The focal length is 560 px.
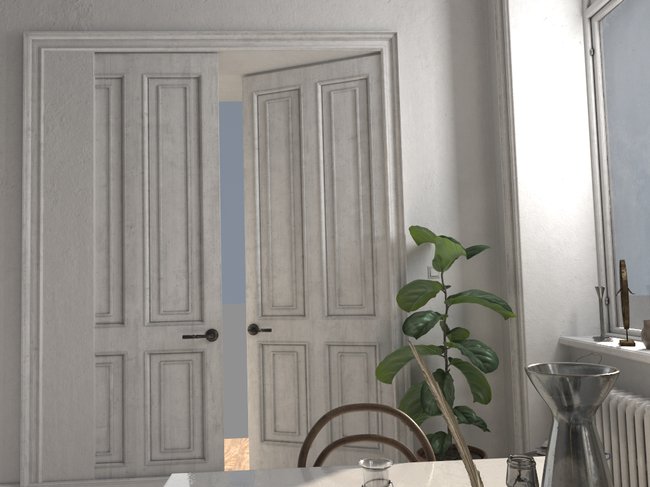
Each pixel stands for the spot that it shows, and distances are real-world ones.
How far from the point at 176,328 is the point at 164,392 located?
407 millimetres

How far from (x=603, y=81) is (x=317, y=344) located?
94.0 inches

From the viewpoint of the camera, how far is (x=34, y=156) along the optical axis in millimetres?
3535

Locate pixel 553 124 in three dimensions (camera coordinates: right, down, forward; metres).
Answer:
(1.37, -0.74, 3.37)

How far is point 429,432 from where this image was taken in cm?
357

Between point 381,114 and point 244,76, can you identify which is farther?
point 244,76

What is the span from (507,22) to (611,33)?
584mm

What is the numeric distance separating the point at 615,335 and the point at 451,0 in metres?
2.36

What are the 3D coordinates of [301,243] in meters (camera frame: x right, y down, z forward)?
(-0.16, -0.04, 3.87)

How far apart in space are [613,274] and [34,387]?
11.5 ft

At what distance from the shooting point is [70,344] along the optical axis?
3477 mm

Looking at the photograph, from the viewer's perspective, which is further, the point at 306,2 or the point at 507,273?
the point at 306,2

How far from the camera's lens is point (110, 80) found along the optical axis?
364 cm

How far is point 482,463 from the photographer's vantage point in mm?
1551

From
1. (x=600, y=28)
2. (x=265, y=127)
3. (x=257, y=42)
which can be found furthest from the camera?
(x=265, y=127)

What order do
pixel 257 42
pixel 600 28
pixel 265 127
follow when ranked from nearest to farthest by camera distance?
pixel 600 28
pixel 257 42
pixel 265 127

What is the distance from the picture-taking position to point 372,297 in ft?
12.1

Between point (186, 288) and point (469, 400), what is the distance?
1.94 metres

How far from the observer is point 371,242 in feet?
12.1

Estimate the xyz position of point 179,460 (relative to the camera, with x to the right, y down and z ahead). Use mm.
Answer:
(-907, 1319, 3504)

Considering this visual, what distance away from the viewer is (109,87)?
3.63 m

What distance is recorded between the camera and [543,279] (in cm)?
330

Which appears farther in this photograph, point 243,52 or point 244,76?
point 244,76
